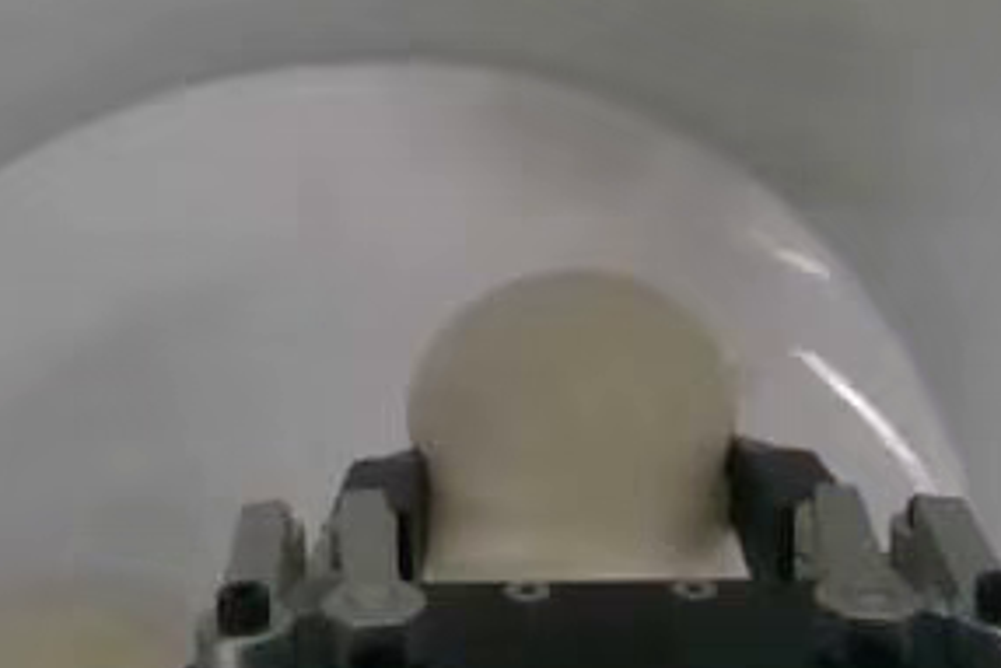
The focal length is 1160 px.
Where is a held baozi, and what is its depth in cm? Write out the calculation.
Pixel: (568, 414)
Edges: (411, 424), (736, 424)
Size in pixels = 736 - 411 = 325 px
Actual size ≈ 6.5 cm
Distance from the camera = focal length × actual size / size in pixels = 1160 × 6.5 / 325 = 23.2 cm
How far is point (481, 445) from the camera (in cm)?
22.5
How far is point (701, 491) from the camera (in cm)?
22.6
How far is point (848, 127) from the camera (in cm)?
30.3
